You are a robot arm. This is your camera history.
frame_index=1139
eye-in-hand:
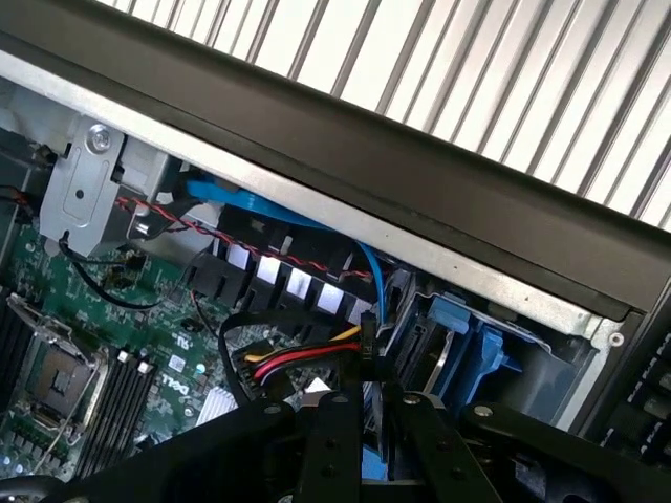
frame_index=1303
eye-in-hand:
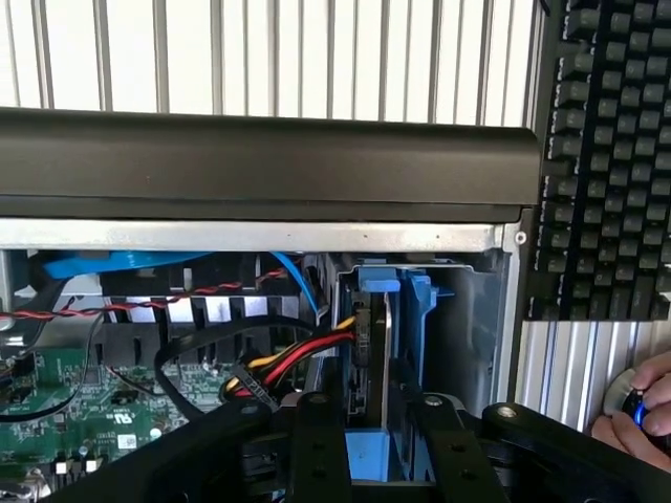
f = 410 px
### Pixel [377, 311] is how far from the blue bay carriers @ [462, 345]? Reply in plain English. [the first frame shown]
The distance separating the blue bay carriers @ [462, 345] and pixel [377, 311] is roughly 0.05 m.

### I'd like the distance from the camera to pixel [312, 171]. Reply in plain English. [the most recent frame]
The camera sees pixel [312, 171] at a depth of 0.15 m.

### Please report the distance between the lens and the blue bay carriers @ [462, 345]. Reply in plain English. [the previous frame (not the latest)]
The distance from the camera to the blue bay carriers @ [462, 345] comes out to 0.21 m.

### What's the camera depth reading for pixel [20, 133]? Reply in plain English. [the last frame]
Pixel [20, 133] is at a depth of 0.14 m.

